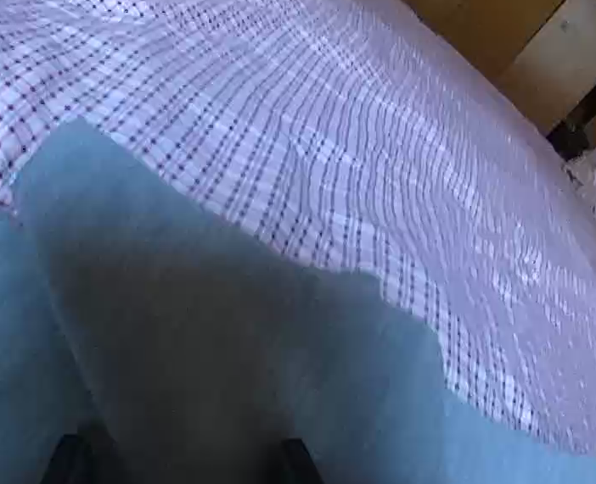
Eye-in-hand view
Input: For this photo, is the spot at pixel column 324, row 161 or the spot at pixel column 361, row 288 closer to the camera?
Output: spot at pixel column 361, row 288
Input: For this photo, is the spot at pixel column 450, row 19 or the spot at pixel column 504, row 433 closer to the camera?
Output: spot at pixel column 504, row 433
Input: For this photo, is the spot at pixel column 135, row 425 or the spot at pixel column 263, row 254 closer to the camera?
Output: spot at pixel column 135, row 425
